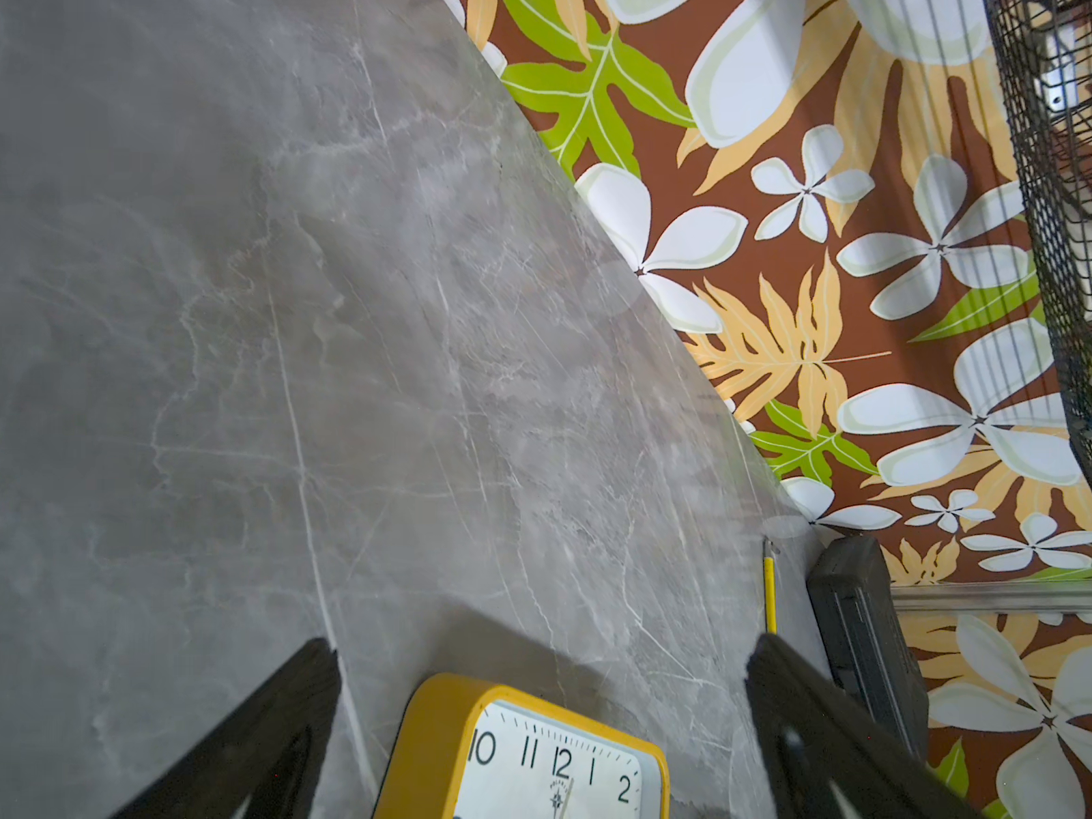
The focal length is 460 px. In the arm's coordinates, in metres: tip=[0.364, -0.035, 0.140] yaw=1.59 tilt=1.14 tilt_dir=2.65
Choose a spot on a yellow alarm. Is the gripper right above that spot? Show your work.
Yellow alarm: pixel (496, 755)
Where the gripper would land: (295, 655)
Gap right in the picture ≈ 0.077 m
Gap up in the picture ≈ -0.035 m
Picture right, in the arm's axes = (cos(yaw), sin(yaw)) = (cos(1.59), sin(1.59)) = (-0.019, 1.000)
Picture up, in the arm's axes = (-sin(yaw), cos(yaw)) = (-1.000, -0.019)
Move = gap right × picture right + gap up × picture up = 0.077 × (-0.019, 1.000) + (-0.035) × (-1.000, -0.019) = (0.034, 0.078) m
Target = tip + move = (0.364, -0.035) + (0.034, 0.078) = (0.398, 0.043) m
Length of the move = √(0.034² + 0.078²) = 0.085 m
Lined up (within 0.02 m)? 0.085 ≥ 0.02, so no
